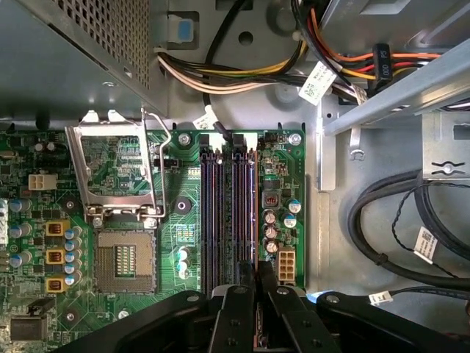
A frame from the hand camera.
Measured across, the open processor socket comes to 3.9 cm.
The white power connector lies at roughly 18.0 cm from the camera.
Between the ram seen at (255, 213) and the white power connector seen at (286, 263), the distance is 3.6 cm.
